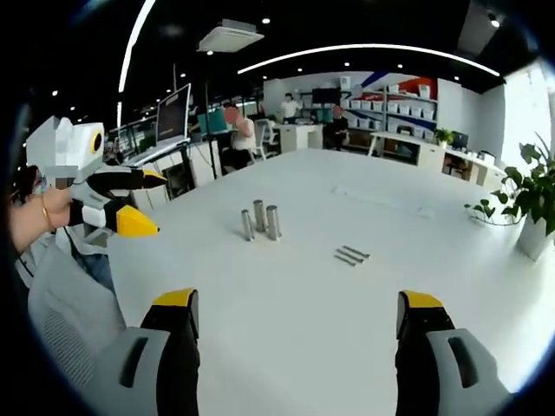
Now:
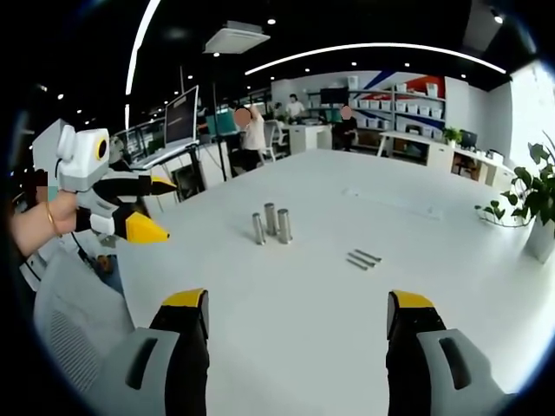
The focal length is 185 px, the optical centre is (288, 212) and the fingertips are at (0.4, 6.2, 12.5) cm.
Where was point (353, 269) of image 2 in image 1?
[341, 266]
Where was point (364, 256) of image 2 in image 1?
[352, 253]
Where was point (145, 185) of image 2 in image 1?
[137, 179]
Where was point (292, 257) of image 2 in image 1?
[282, 254]
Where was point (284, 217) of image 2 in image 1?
[272, 214]
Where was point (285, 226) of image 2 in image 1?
[274, 223]
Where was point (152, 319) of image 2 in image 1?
[143, 318]
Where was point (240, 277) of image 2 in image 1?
[230, 274]
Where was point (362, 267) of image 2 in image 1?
[351, 263]
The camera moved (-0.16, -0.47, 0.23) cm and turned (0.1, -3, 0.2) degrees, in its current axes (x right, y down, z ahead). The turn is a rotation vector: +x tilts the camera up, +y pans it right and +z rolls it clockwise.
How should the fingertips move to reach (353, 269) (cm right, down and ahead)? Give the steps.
Same point in image 1: (341, 266)
Lens distortion: small
Without the rotation = (341, 266) rotated by (-0.1, 3, -0.2) degrees = (352, 267)
Shift in y = 267 − 269 = -2 px, too small to triangulate
Depth ≈ 27.0 cm
Right of the camera ≈ 10.3 cm
Down from the camera ≈ 9.1 cm
From the fingertips = (right, down, depth) − fingertips = (10.3, 9.1, 27.0) − (0.4, 6.2, 12.5) = (9.9, 2.9, 14.5) cm
Between the fingers? no
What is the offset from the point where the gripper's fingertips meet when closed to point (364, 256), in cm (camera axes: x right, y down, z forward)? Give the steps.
Same point in image 1: (352, 253)
Lens distortion: small
Without the rotation = (352, 253) rotated by (-0.1, 3, -0.2) degrees = (363, 254)
Shift in y = 254 − 256 = -2 px, too small to triangulate
Depth ≈ 29.2 cm
Right of the camera ≈ 13.1 cm
Down from the camera ≈ 7.7 cm
From the fingertips = (right, down, depth) − fingertips = (13.1, 7.7, 29.2) − (0.4, 6.2, 12.5) = (12.7, 1.5, 16.7) cm
Between the fingers? no
